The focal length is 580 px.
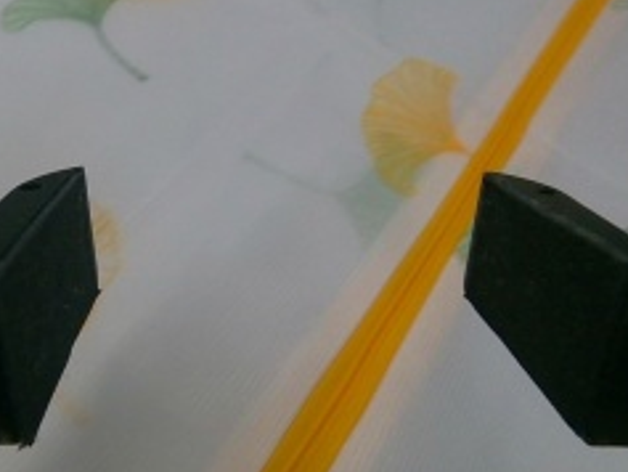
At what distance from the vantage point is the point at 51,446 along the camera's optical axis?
0.391 feet

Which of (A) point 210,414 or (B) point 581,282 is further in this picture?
(A) point 210,414

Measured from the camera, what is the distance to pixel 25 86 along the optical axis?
163 millimetres

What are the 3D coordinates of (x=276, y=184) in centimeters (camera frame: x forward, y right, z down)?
(16.7, -1.1, -1.5)

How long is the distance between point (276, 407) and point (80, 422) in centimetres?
4.5

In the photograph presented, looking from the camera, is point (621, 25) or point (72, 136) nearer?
point (72, 136)

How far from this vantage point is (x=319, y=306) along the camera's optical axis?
15.1cm

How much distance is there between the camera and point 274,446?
0.13 metres

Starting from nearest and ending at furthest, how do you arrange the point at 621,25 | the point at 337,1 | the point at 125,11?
the point at 125,11 → the point at 337,1 → the point at 621,25

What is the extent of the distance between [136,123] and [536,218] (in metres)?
0.12

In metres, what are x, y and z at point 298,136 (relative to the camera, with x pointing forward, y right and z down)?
(0.177, -0.005, -0.031)

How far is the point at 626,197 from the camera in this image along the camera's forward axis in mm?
194

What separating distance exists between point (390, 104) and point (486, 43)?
53 mm

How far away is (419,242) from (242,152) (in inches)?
2.27

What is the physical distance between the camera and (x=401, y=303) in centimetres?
15.8

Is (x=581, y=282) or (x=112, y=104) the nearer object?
(x=581, y=282)

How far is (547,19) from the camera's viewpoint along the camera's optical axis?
233 millimetres

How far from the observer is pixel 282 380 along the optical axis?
139 millimetres

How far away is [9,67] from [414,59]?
0.442ft

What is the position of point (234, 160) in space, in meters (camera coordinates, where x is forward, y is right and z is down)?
(0.168, -0.024, -0.022)

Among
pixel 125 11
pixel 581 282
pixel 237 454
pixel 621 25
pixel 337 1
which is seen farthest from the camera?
pixel 621 25

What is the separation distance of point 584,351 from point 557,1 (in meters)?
0.20

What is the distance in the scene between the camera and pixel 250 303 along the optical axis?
0.15 m
